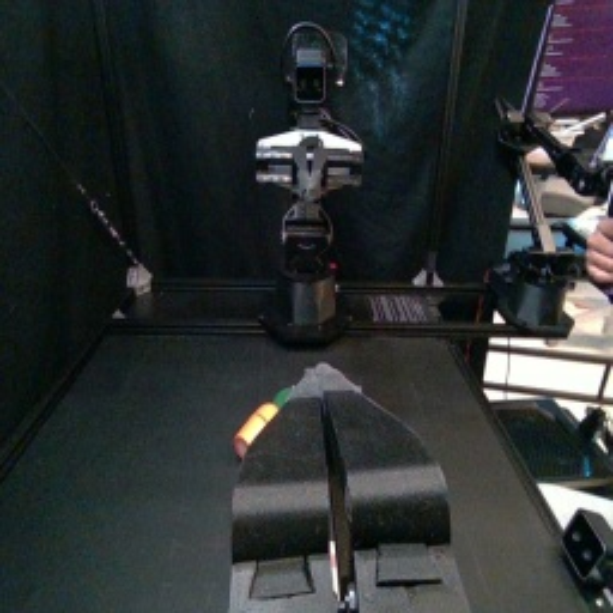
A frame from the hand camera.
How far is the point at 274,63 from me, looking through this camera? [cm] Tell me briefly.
From the lens, the point at 274,63 is about 95.6cm away.
